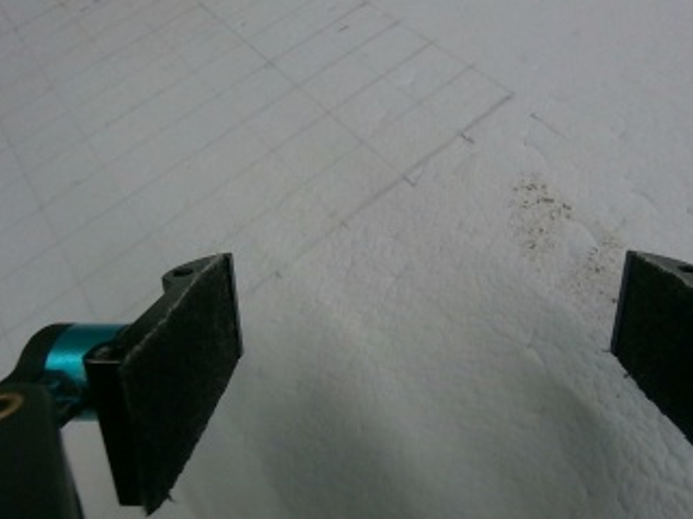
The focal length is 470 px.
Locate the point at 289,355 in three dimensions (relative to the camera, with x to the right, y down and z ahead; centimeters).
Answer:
(-1.4, 2.5, 12.1)

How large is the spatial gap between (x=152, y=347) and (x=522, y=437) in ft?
0.256

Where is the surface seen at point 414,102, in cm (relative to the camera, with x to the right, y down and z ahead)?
(2.3, -5.2, 15.6)

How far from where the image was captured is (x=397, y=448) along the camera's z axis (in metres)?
0.105

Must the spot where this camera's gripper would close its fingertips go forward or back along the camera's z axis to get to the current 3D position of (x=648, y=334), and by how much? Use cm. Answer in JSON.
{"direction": "back", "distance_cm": 3.1}

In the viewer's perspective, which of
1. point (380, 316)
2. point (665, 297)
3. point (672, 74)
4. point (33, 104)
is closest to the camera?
point (665, 297)

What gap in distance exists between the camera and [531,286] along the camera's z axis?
117 mm

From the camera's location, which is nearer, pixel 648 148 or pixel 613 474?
pixel 613 474

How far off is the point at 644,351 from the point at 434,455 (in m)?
0.048

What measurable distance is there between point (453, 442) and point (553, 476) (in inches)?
0.84

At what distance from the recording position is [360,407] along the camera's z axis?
0.111 metres

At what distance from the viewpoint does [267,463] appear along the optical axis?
0.357ft

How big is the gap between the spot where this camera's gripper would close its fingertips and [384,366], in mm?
21

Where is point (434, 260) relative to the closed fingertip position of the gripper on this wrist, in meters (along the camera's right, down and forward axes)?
(0.008, -0.006, 0.014)

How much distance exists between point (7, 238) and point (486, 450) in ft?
0.529

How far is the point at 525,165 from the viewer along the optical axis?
5.32 inches

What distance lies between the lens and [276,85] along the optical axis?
0.173 m

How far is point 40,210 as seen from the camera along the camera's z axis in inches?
6.47

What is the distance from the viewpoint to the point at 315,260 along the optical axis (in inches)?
5.24

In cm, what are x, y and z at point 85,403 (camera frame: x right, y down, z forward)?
(-3.7, 2.0, 6.9)

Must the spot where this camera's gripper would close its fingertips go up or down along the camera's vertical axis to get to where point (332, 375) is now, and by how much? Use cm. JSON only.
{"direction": "down", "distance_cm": 2.2}

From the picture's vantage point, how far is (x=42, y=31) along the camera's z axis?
0.222 m

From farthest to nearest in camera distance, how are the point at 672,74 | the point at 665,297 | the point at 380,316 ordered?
the point at 672,74 > the point at 380,316 > the point at 665,297

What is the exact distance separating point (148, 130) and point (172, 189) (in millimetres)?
32

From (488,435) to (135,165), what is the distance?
5.58 inches

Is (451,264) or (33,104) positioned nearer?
(451,264)

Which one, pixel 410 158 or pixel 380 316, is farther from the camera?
pixel 410 158
